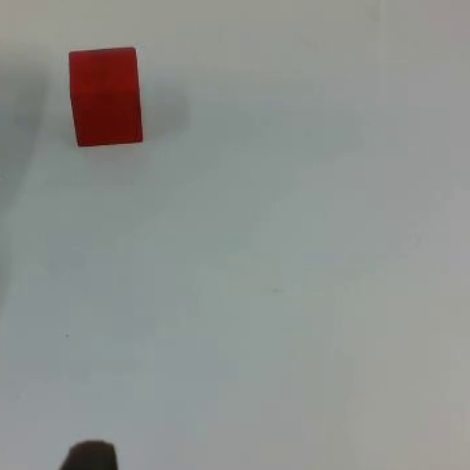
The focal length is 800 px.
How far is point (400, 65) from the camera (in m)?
0.637
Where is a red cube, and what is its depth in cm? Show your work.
Location: (103, 74)
Endpoints: (102, 49), (108, 144)
Apparent size = sqrt((108 - 102)**2 + (144 - 49)**2) = 95 px
True size ~ 6.7 cm
Depth = focal length * true size / apparent size = 800 * 6.7 / 95 = 56.4 cm
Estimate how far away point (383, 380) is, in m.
0.448
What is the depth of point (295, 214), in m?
0.535
